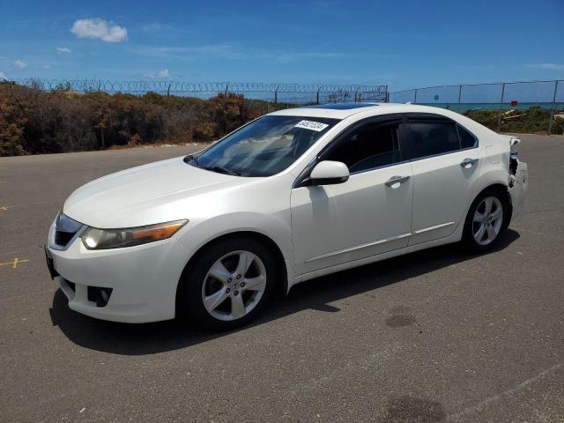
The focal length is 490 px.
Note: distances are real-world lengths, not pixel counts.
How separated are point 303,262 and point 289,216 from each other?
405 mm

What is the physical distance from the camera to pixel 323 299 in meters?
4.12

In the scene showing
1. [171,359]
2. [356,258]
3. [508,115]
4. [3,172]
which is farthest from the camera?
[508,115]

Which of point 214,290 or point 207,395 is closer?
point 207,395

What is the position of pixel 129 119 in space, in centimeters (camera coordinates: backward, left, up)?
(-1875, 587, 354)

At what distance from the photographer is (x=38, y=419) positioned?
2.61 meters

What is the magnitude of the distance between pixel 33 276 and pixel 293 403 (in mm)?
3115

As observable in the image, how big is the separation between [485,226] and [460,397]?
8.87 ft

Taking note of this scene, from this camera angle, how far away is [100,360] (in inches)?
125

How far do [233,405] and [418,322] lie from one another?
5.34 feet

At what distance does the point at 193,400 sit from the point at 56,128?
16.0 metres

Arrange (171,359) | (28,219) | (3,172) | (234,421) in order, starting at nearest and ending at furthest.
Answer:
(234,421) < (171,359) < (28,219) < (3,172)

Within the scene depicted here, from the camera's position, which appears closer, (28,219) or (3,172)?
(28,219)

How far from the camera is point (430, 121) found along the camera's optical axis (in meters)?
4.68

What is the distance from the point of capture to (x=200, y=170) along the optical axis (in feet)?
13.6

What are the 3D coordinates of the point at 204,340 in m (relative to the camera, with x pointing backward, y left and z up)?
(-3.42, 0.54, -0.91)

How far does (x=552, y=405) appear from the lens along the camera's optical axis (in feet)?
8.77

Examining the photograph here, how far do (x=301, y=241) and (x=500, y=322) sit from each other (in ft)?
5.25

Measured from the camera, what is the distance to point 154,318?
10.7 feet

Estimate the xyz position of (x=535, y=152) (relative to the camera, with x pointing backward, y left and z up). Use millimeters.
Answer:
(-15117, -7843, 1814)

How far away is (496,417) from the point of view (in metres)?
2.59

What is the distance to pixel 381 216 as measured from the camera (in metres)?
4.12

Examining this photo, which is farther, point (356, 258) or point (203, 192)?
point (356, 258)
